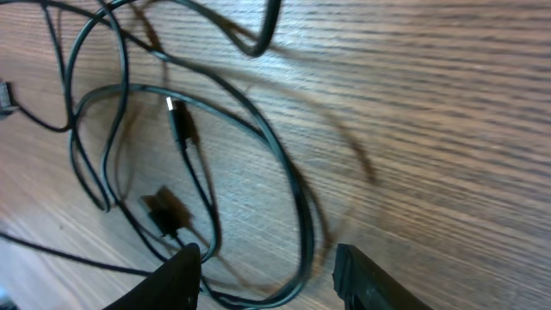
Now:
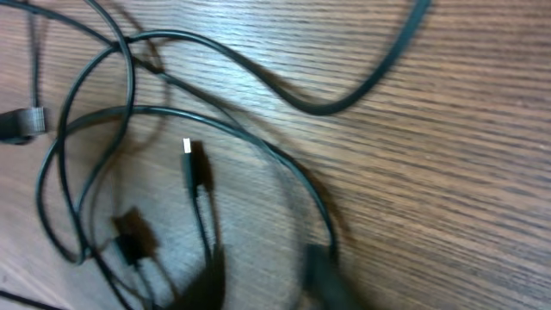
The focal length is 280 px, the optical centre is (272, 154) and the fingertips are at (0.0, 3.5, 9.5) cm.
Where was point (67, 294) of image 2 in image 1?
[105, 236]
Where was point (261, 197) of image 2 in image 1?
[236, 141]
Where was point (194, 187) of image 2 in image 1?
[181, 140]
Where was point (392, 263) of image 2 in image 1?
[349, 193]
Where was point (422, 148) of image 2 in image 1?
[368, 80]
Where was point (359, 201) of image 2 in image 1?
[316, 136]
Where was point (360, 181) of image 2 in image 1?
[316, 118]
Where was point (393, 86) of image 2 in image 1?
[339, 21]
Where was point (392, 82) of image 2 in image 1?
[337, 16]
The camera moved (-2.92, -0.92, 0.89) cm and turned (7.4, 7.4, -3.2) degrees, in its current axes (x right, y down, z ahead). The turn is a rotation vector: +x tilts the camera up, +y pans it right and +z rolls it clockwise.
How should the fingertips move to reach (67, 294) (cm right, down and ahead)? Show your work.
Match in image 1: (105, 236)
Lens distortion: small
Without the rotation = (105, 236) rotated by (-7.4, -7.4, 3.2) degrees = (35, 275)
Parallax in x = 35 - 67 = -32 px
Pixels from centre = 35 - 272 = -237 px
Depth = (focal length * move right - pixels from centre * move ahead) / parallax = (280 * (-2.92) - (-237) * 0.89) / (-32) = (-817.6 - (-210.93)) / (-32) = -606.67 / (-32) = 19.0 cm
Right of the camera ~ -14.1 cm
Down from the camera ~ 9.6 cm
From the fingertips = (right, down, depth) - fingertips = (-14.1, 9.6, 19.0) - (0.0, 3.5, 9.5) = (-14.1, 6.1, 9.5) cm
Between the fingers? no
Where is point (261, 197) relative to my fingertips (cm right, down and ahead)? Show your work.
Match in image 1: (236, 141)
Lens distortion: small
Without the rotation = (236, 141) rotated by (-7.4, -7.4, 3.2) degrees = (198, 174)
Parallax in x = 198 - 261 = -63 px
Pixels from centre = 198 - 272 = -74 px
Depth = (focal length * move right - pixels from centre * move ahead) / parallax = (280 * (-2.92) - (-74) * 0.89) / (-63) = (-817.6 - (-65.86)) / (-63) = -751.74 / (-63) = 11.9 cm
Right of the camera = (x - centre x) * depth / focal length = (261 - 272) * 11.9 / 280 = -0.5 cm
Down from the camera = (y - centre y) * depth / focal length = (197 - 154) * 11.9 / 280 = 1.8 cm
From the fingertips = (right, down, depth) - fingertips = (-0.5, 1.8, 11.9) - (0.0, 3.5, 9.5) = (-0.5, -1.7, 2.4) cm
Between the fingers? no
